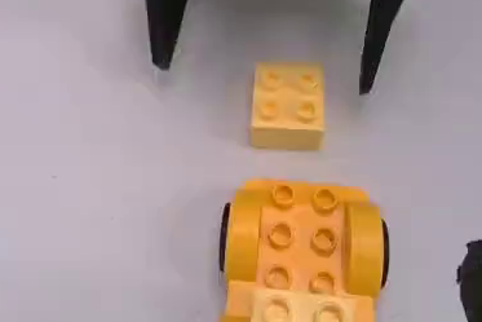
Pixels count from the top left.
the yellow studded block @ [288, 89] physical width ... 3.1 cm
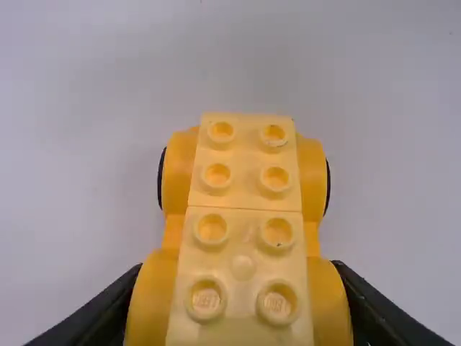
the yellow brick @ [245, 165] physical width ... 2.9 cm
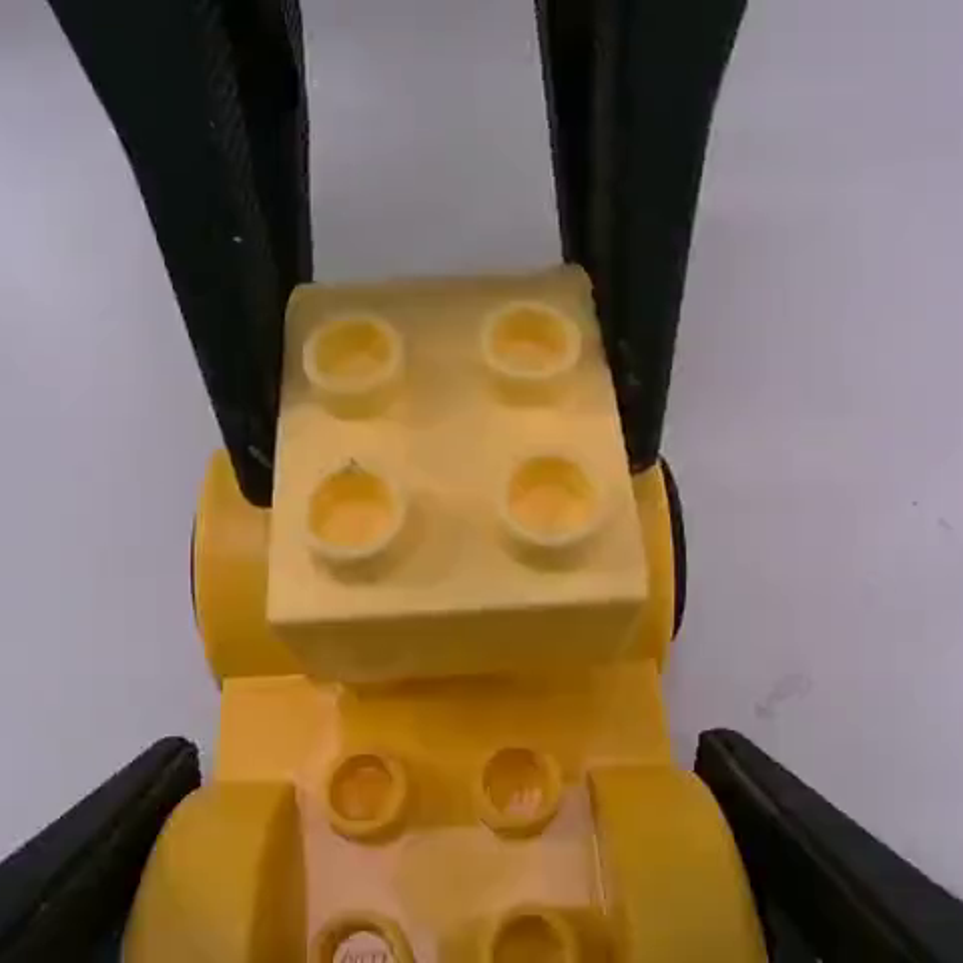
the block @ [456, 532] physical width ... 3.1 cm
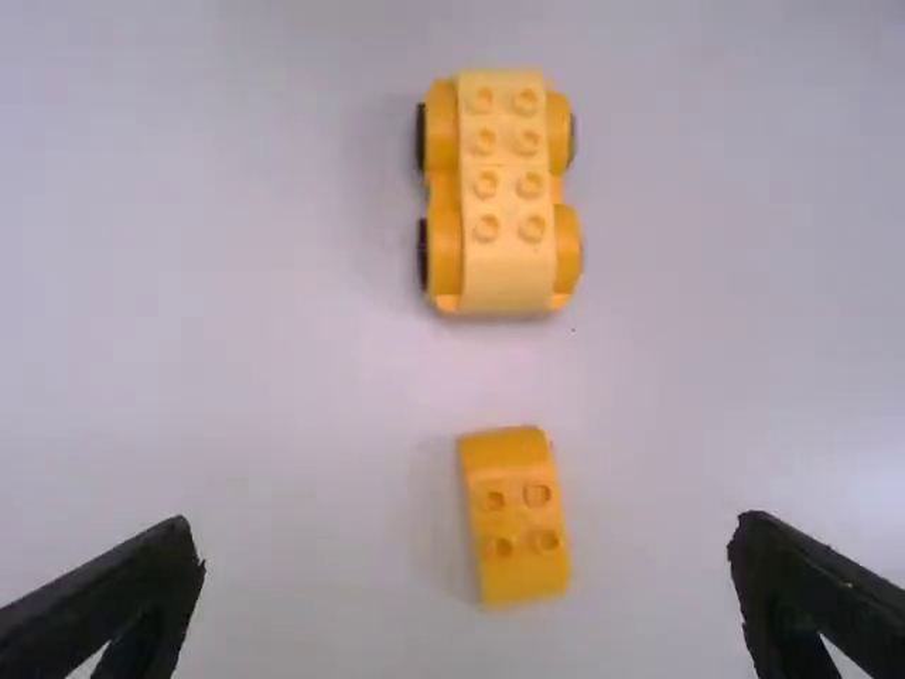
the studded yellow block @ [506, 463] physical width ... 3.2 cm
